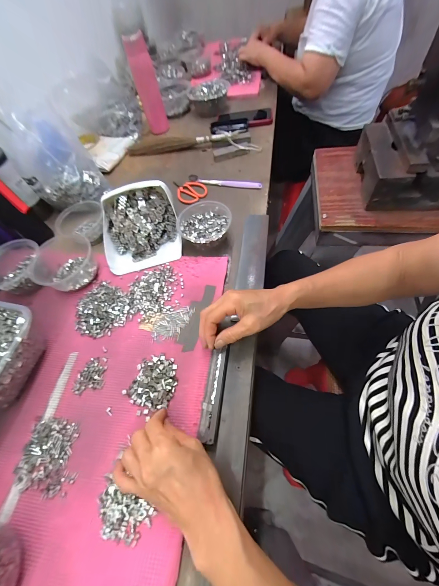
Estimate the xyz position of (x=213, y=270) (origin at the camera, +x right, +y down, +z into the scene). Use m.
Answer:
(-0.011, -0.042, 0.438)

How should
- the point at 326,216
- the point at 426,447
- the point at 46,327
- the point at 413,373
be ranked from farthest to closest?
1. the point at 326,216
2. the point at 46,327
3. the point at 413,373
4. the point at 426,447

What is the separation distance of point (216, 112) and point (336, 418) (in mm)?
882

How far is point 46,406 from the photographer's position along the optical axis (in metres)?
0.351

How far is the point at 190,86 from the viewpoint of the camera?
784mm

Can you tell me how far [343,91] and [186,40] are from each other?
0.766 meters

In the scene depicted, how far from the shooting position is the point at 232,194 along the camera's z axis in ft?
1.810

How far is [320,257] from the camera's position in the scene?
590 mm

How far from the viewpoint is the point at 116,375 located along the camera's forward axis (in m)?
0.361

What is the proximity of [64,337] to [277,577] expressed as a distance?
413 mm

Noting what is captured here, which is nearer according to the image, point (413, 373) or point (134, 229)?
point (413, 373)

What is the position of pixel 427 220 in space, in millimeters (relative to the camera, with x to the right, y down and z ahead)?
(420, -146, 478)

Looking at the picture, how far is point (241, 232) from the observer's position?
48.6 centimetres

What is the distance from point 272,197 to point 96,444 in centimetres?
153.1

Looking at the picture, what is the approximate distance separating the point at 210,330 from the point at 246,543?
0.678 ft

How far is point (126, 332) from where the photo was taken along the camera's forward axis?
1.299 ft

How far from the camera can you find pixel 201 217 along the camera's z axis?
0.479 meters

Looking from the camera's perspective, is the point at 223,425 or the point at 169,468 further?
the point at 223,425

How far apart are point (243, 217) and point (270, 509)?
2.957 feet

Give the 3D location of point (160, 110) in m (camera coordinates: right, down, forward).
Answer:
(-0.180, -0.553, 0.722)

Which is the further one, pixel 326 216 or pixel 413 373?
pixel 326 216

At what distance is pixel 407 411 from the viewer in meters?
0.250

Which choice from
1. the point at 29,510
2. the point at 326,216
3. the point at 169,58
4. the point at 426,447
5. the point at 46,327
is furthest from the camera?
the point at 169,58
